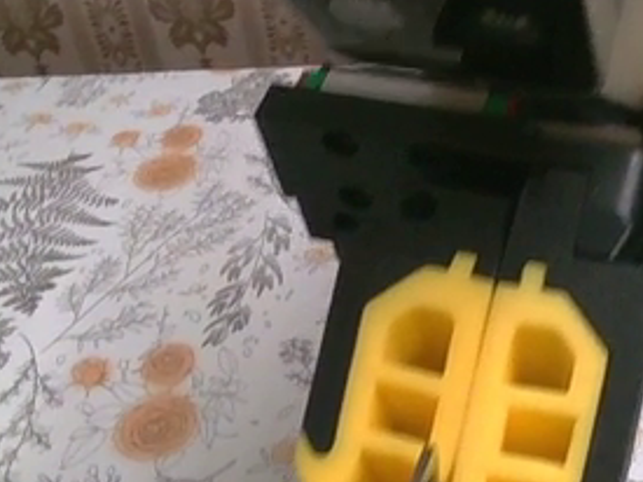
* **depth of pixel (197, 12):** 74.4 cm
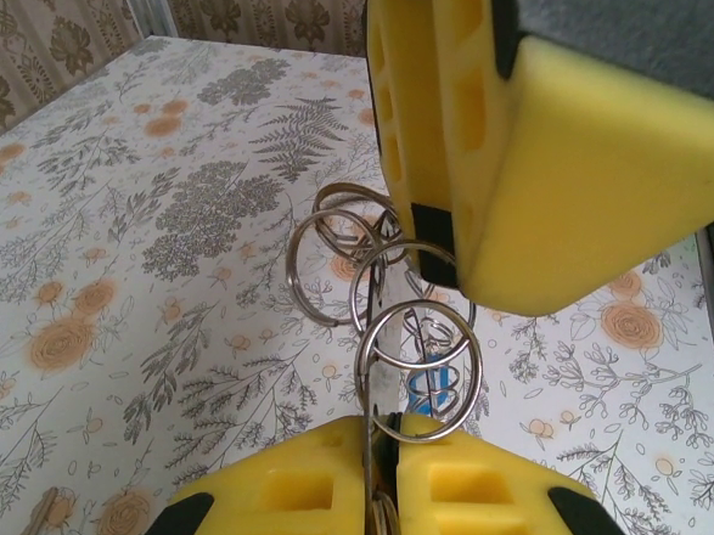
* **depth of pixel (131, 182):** 46.3 cm
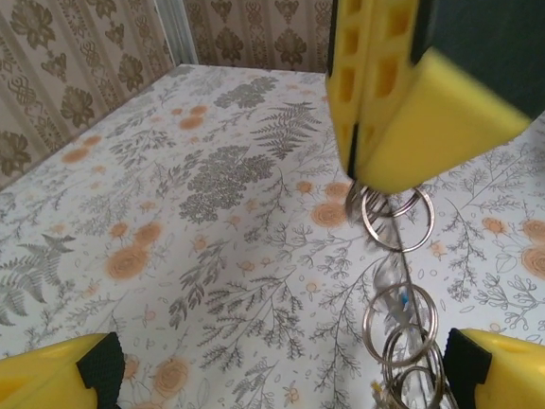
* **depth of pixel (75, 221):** 44.6 cm
